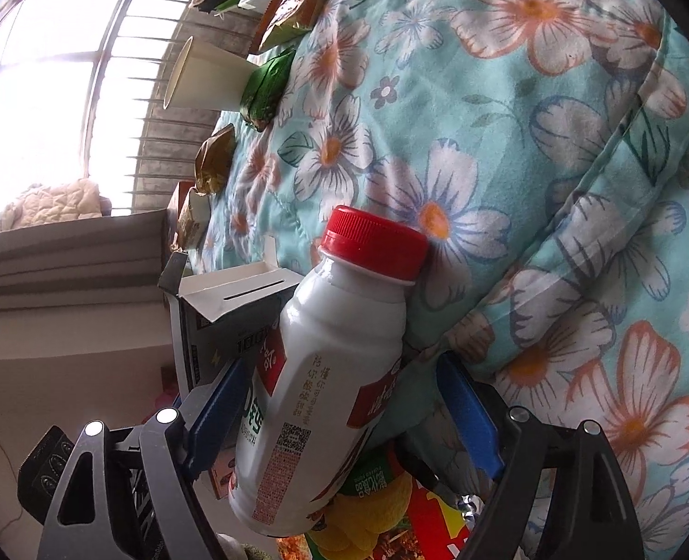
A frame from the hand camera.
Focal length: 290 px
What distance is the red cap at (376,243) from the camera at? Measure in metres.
0.096
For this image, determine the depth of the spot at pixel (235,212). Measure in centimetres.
23.4
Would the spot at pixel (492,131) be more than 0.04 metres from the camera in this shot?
yes
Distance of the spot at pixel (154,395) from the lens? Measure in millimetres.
1176
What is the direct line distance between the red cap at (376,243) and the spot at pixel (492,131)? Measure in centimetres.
5.7
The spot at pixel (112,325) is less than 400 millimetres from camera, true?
no
